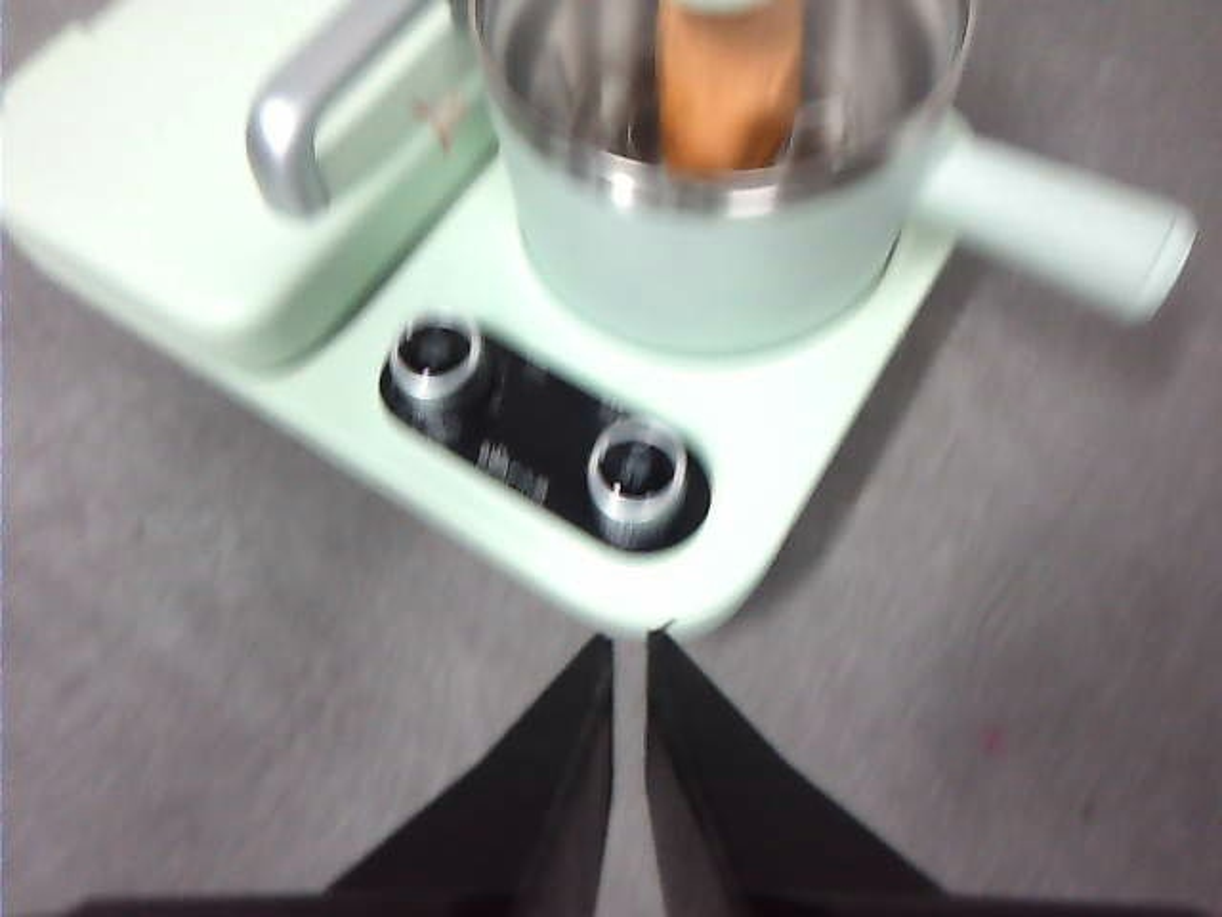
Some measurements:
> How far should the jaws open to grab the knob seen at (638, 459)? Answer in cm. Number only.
3
